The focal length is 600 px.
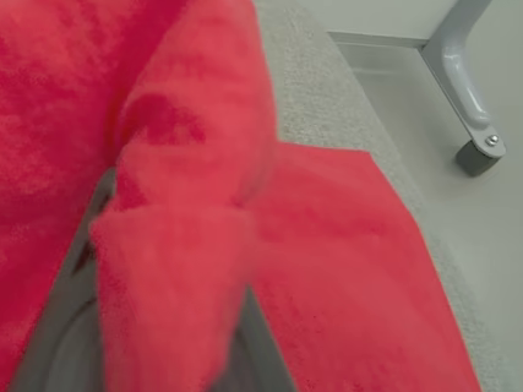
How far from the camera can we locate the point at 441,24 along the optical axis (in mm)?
892

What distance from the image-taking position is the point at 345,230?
237mm

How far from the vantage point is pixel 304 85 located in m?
0.317

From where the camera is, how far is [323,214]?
0.235m

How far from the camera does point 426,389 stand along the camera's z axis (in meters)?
0.194

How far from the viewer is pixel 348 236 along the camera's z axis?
9.32 inches
